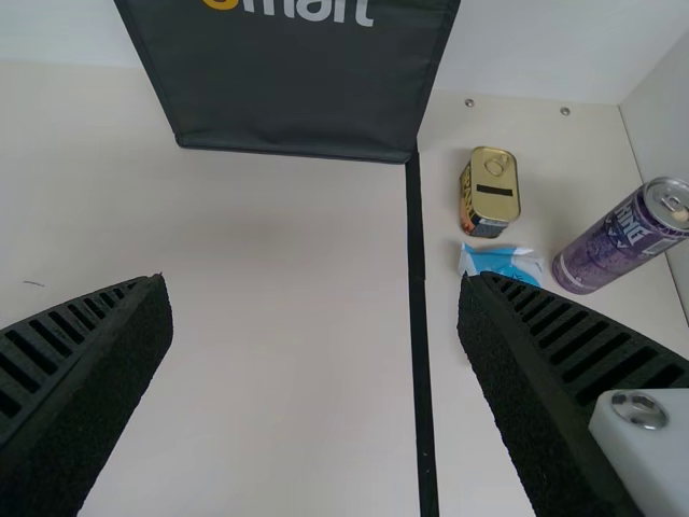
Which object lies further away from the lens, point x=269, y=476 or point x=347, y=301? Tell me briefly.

Point x=347, y=301 is the farther one.

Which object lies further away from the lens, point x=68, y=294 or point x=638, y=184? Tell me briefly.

Point x=638, y=184 is the farther one.

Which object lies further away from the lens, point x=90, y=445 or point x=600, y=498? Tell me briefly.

Point x=90, y=445 is the farther one.

